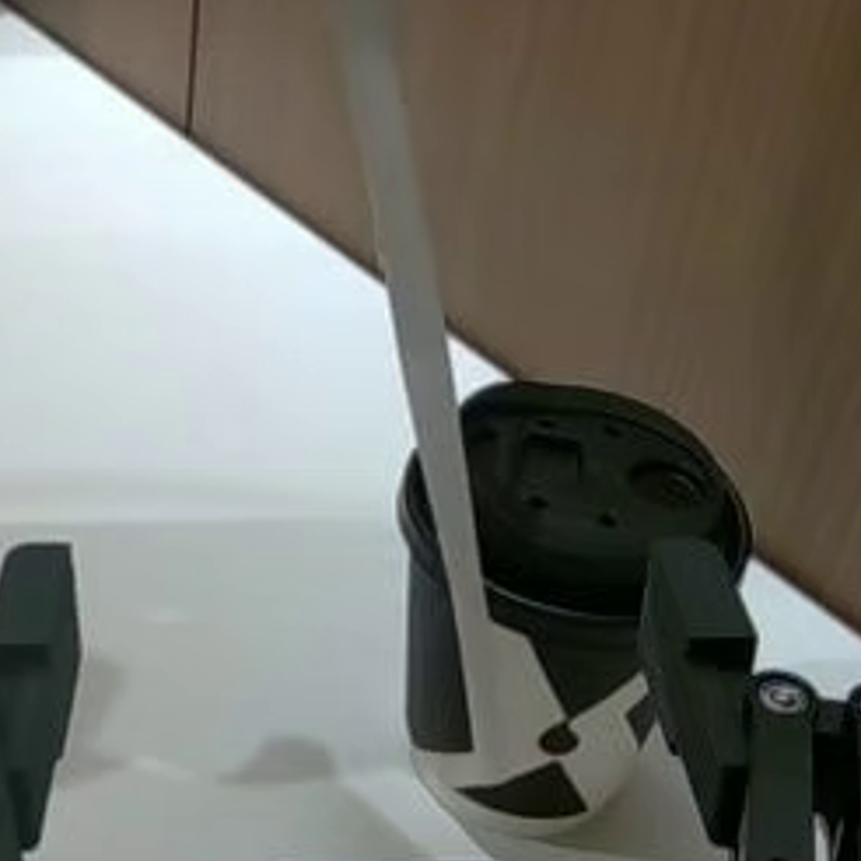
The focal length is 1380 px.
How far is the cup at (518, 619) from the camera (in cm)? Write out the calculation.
Real span ≈ 12.1 cm
Endpoints: (430, 785), (635, 402)
Span in the image = √((635 − 430)² + (785 − 402)²) = 434 px
Depth = focal length × real span / span in the image = 1380 × 12.1 / 434 = 38.5 cm
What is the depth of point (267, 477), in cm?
51.1
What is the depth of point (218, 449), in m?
0.524
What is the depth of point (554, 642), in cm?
32.9
